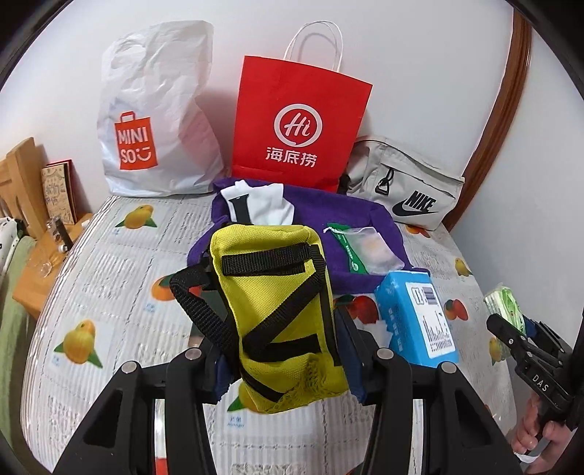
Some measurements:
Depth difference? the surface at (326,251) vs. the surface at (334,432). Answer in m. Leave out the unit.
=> 0.183
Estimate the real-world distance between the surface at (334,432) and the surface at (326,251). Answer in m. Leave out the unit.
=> 0.273
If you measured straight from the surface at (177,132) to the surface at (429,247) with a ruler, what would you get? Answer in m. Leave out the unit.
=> 0.574
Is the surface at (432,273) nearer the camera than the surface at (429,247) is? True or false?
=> True
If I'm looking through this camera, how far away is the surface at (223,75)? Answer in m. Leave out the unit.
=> 0.350
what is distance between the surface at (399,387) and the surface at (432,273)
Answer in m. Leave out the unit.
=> 0.446
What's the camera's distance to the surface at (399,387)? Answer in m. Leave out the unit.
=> 0.056
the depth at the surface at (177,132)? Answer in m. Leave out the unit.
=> 0.267
